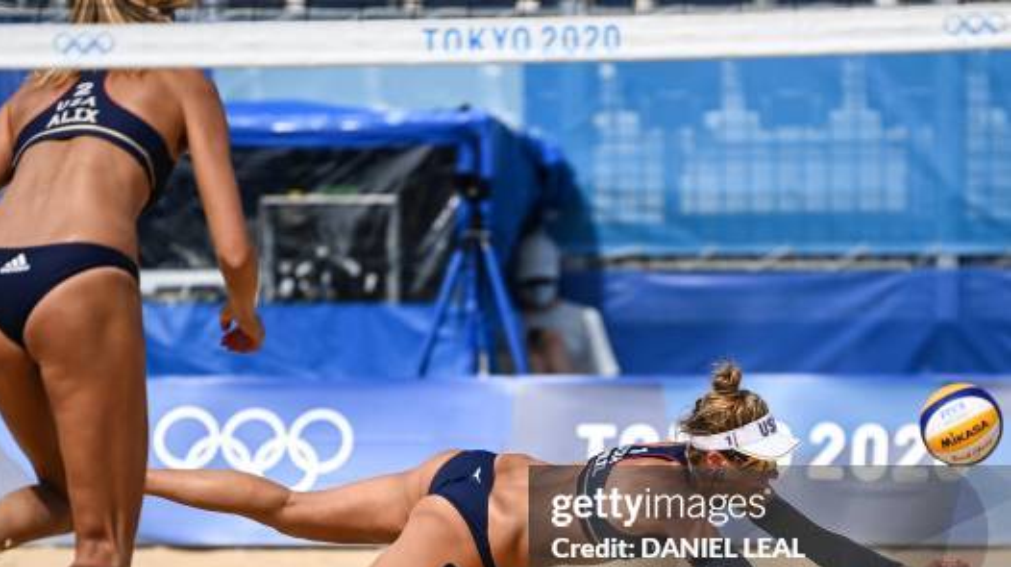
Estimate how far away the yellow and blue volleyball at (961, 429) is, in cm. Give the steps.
Opposite edges: (919, 424), (1003, 424)
Actual size ~ 27.7 cm
Size in pixels = 1003 - 919 = 84 px
Focal length ~ 3570 px
Depth = focal length * actual size / size in pixels = 3570 * 27.7 / 84 = 1177.2 cm
